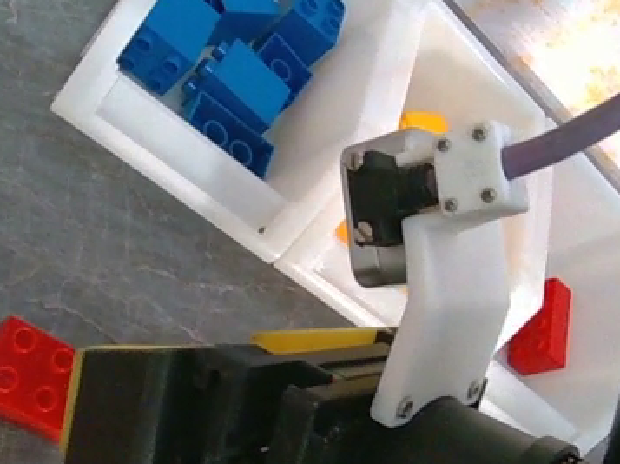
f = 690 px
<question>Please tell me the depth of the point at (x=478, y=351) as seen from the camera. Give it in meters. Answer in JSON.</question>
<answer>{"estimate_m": 0.193}</answer>
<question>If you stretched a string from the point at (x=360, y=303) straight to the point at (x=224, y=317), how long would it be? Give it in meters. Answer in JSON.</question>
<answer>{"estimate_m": 0.068}</answer>
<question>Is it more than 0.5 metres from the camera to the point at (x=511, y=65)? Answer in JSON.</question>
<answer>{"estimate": true}</answer>
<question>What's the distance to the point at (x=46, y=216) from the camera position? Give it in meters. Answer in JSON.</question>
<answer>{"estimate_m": 0.284}</answer>
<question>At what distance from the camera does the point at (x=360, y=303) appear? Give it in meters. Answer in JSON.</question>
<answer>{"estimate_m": 0.341}</answer>
